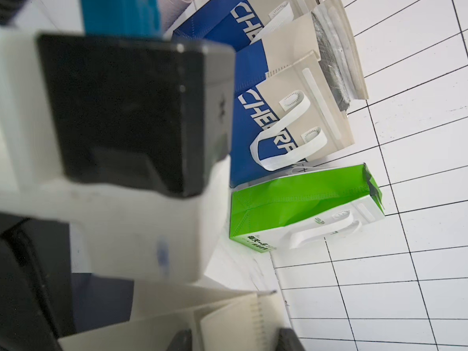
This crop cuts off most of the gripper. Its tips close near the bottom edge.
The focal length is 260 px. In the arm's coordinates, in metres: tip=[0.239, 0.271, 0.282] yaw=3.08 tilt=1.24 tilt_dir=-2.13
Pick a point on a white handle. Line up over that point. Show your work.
White handle: at (278, 161)
Where the gripper would land: (237, 343)
Gap right in the image ≈ 0.260 m
Gap up in the image ≈ 0.273 m
Image right, in the arm's axes = (cos(yaw), sin(yaw)) = (cos(3.08), sin(3.08)) = (-0.998, 0.062)
Image up, in the arm's axes = (-sin(yaw), cos(yaw)) = (-0.062, -0.998)
Move = gap right * image right + gap up * image up = 0.260 * (-0.998, 0.062) + 0.273 * (-0.062, -0.998) = (-0.276, -0.256) m
Goal = tip + move = (0.239, 0.271) + (-0.276, -0.256) = (-0.037, 0.015) m
Length of the move = sqrt((-0.276)^2 + (-0.256)^2) = 0.376 m
Lined up before moving (within 0.02 m)? 0.376 >= 0.02, so no
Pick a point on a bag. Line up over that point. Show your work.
Bag: at (299, 209)
Where the gripper would land: (237, 343)
Gap right in the image ≈ 0.311 m
Gap up in the image ≈ 0.204 m
Image right, in the arm's axes = (cos(yaw), sin(yaw)) = (cos(3.08), sin(3.08)) = (-0.998, 0.062)
Image up, in the arm's axes = (-sin(yaw), cos(yaw)) = (-0.062, -0.998)
Move = gap right * image right + gap up * image up = 0.311 * (-0.998, 0.062) + 0.204 * (-0.062, -0.998) = (-0.323, -0.184) m
Goal = tip + move = (0.239, 0.271) + (-0.323, -0.184) = (-0.084, 0.087) m
Length of the move = sqrt((-0.323)^2 + (-0.184)^2) = 0.372 m
Lined up before moving (within 0.02 m)? 0.372 >= 0.02, so no
